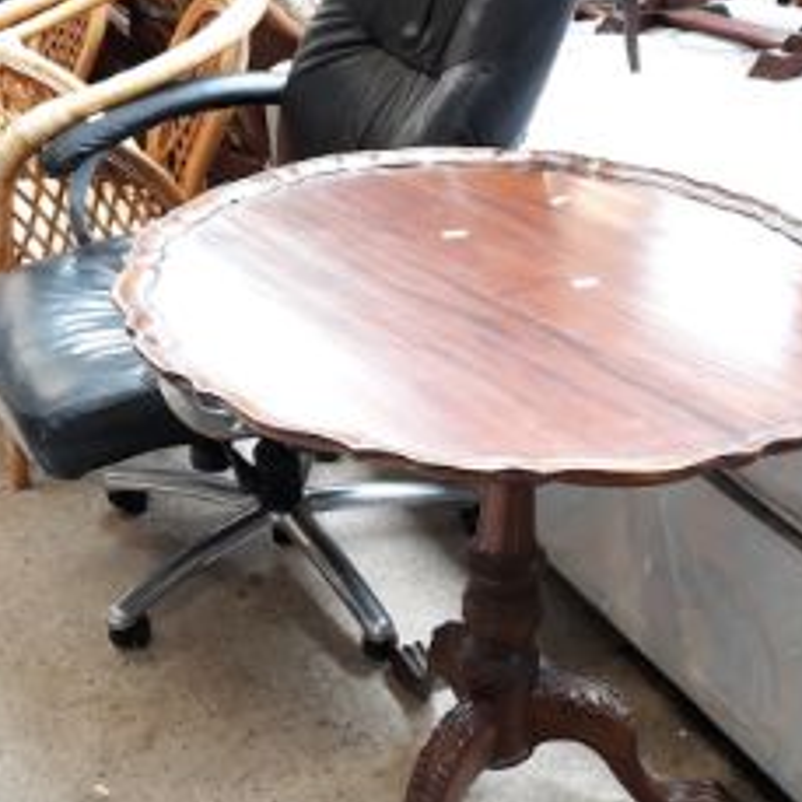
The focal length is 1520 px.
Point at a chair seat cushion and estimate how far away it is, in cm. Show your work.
Pixel: (71, 365)
Edges: (29, 267), (110, 464)
Apparent span = √((110 - 29)² + (464 - 267)²) = 213 px
Real span ≈ 24.9 cm
Depth = focal length · real span / apparent span = 1520 · 24.9 / 213 = 177.7 cm
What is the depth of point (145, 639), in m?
2.068
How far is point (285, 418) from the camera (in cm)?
127.4
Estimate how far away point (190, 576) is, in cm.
208.6
